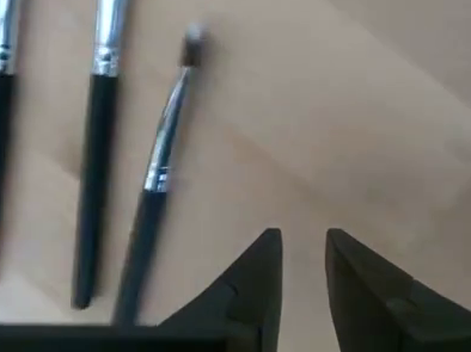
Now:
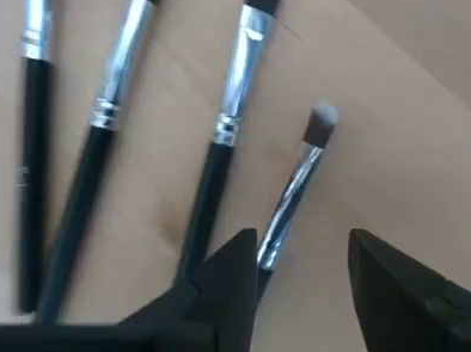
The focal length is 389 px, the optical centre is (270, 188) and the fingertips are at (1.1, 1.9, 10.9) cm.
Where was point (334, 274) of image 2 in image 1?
[235, 198]
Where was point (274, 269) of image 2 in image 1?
[165, 191]
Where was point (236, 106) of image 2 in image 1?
[110, 37]
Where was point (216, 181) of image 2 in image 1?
[106, 112]
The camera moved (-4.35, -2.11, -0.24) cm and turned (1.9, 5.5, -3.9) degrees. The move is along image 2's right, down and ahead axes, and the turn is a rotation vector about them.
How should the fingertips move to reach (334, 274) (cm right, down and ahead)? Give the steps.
In image 1: (235, 198)
Lens distortion: small
Without the rotation = (235, 198) rotated by (-1.9, -5.5, 3.9) degrees = (196, 207)
Disparity in x = 196 - 334 = -138 px
Pixels from centre = 196 - 270 = -74 px
Depth = (focal length * move right - pixels from centre * move ahead) / disparity = (389 * (-4.35) - (-74) * (-0.24)) / (-138) = (-1692.15 - 17.76) / (-138) = -1709.91 / (-138) = 12.4 cm
Right of the camera = (x - centre x) * depth / focal length = (334 - 270) * 12.4 / 389 = 2.0 cm
Down from the camera = (y - centre y) * depth / focal length = (274 - 188) * 12.4 / 389 = 2.7 cm
Offset = (right, down, depth) - fingertips = (2.0, 2.7, 12.4) - (1.1, 1.9, 10.9) = (0.9, 0.8, 1.5) cm
Between the fingers? maybe
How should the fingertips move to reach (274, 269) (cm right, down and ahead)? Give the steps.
In image 1: (165, 191)
Lens distortion: small
Without the rotation = (165, 191) rotated by (-1.9, -5.5, 3.9) degrees = (123, 196)
Disparity in x = 123 - 274 = -151 px
Pixels from centre = 123 - 270 = -147 px
Depth = (focal length * move right - pixels from centre * move ahead) / disparity = (389 * (-4.35) - (-147) * (-0.24)) / (-151) = (-1692.15 - 35.28) / (-151) = -1727.43 / (-151) = 11.4 cm
Right of the camera = (x - centre x) * depth / focal length = (274 - 270) * 11.4 / 389 = 0.1 cm
Down from the camera = (y - centre y) * depth / focal length = (269 - 188) * 11.4 / 389 = 2.4 cm
Offset = (right, down, depth) - fingertips = (0.1, 2.4, 11.4) - (1.1, 1.9, 10.9) = (-1.0, 0.5, 0.5) cm
Between the fingers? yes
